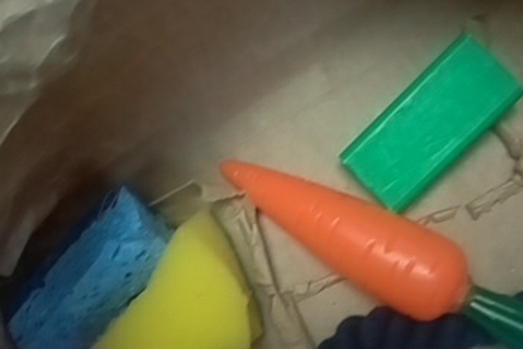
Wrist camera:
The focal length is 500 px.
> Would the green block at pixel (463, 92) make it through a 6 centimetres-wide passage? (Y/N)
Y.
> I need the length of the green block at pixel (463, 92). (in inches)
2.4 inches.
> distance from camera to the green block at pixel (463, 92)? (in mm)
167 millimetres.
